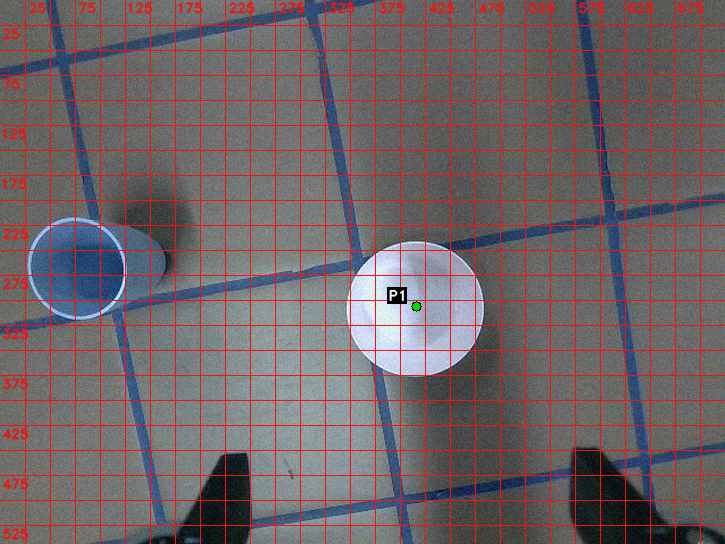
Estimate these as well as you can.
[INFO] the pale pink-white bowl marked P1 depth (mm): 502
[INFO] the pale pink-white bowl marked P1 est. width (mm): 123
